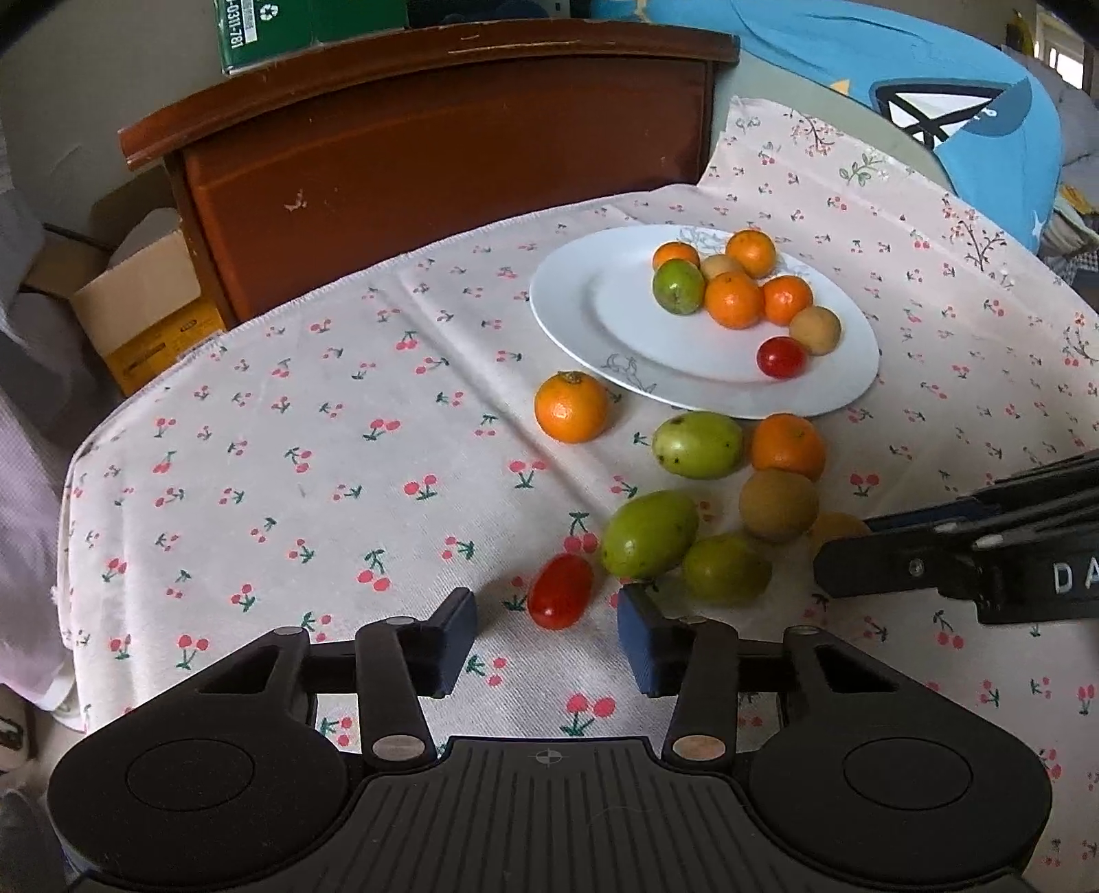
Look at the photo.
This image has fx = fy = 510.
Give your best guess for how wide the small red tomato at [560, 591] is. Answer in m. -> ~0.019 m.
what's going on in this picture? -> a black gripper is reaching over a patterned cloth towards some small round produce, with more of it on a plate behind.
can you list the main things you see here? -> there's a plate, small orange, green, red and tan fruits, a printed cloth, a wooden headboard-like panel, some boxes and a black gripper.
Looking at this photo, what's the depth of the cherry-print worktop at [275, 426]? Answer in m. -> ~0.232 m.
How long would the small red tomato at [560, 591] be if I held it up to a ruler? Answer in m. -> ~0.027 m.
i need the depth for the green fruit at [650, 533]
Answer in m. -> ~0.163 m.
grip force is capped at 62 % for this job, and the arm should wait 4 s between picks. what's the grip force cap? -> the grip force is capped at 62 %.
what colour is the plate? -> the plate is white.
